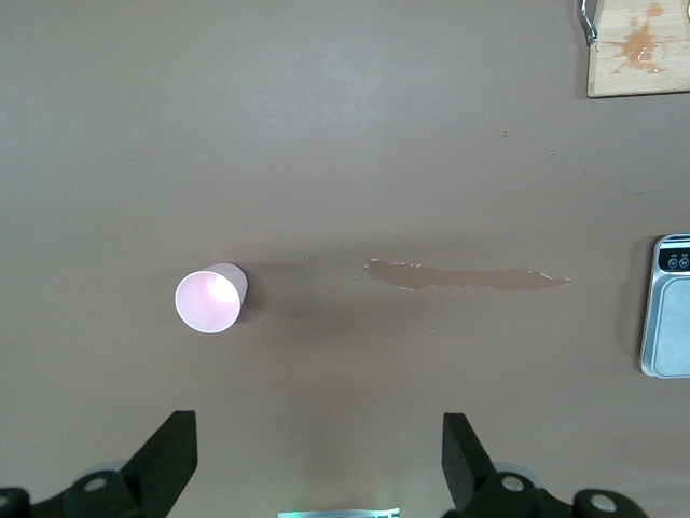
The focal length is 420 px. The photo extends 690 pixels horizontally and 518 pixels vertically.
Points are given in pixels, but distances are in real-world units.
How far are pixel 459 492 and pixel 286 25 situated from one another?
52.0 cm

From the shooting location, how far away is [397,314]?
582mm

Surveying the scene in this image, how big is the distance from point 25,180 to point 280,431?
48.6cm

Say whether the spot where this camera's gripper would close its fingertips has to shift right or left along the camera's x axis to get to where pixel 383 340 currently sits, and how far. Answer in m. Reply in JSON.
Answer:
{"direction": "right", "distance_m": 0.060}

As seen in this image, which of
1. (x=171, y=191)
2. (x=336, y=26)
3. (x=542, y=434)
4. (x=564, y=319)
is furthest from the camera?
(x=542, y=434)

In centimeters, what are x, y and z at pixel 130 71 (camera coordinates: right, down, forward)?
(-26.4, -23.3, 50.4)

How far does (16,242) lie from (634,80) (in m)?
0.817

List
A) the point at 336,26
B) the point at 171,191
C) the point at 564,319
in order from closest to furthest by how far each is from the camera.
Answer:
1. the point at 336,26
2. the point at 171,191
3. the point at 564,319

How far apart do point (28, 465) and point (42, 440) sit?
52mm

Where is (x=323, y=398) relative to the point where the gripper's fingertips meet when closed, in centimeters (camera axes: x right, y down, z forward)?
(-2.5, 13.6, 44.8)

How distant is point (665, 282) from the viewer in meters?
0.543

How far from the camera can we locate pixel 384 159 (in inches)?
20.90

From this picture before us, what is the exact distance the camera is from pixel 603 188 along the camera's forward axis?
1.776ft

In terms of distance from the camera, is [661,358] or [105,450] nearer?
[661,358]

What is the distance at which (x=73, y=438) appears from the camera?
0.627m

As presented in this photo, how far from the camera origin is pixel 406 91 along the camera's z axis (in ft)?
1.678

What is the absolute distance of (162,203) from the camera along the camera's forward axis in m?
0.543

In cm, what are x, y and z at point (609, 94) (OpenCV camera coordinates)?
(32.2, -20.8, 51.0)

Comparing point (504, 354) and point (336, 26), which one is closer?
point (336, 26)

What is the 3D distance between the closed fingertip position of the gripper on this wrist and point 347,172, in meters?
0.411

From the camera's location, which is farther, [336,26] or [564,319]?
[564,319]

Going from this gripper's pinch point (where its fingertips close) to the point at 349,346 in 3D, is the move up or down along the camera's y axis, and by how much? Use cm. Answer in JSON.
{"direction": "down", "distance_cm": 5.5}

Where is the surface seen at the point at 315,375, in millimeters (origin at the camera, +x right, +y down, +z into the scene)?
(-48, 160, 603)

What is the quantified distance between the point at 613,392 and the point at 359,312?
39.8 centimetres

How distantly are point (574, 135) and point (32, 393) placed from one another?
0.832 m

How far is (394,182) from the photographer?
0.538 metres

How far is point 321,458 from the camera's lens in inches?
25.07
